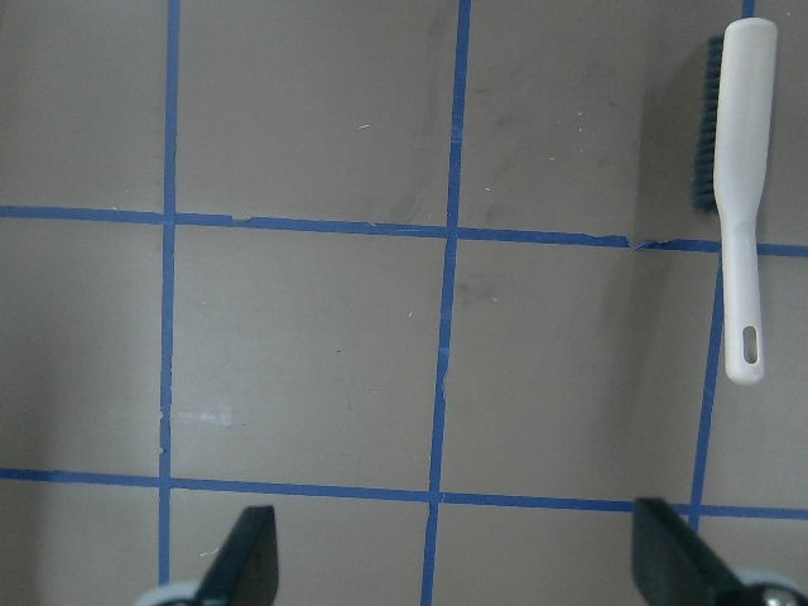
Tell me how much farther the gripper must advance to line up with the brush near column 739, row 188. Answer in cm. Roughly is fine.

30 centimetres

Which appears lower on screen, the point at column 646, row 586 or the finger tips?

the point at column 646, row 586

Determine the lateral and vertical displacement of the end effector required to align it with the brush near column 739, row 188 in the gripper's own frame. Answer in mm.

right: 240 millimetres / up: 116 millimetres

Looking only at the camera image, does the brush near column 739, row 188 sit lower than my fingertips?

no

